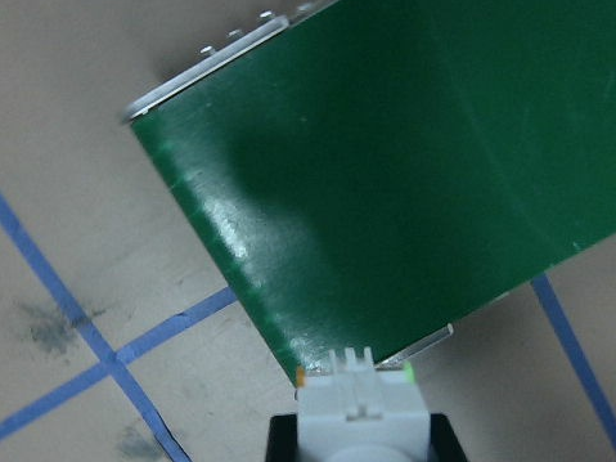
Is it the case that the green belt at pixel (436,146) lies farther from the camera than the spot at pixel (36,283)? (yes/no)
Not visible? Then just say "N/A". no
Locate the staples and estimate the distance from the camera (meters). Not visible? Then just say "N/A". N/A
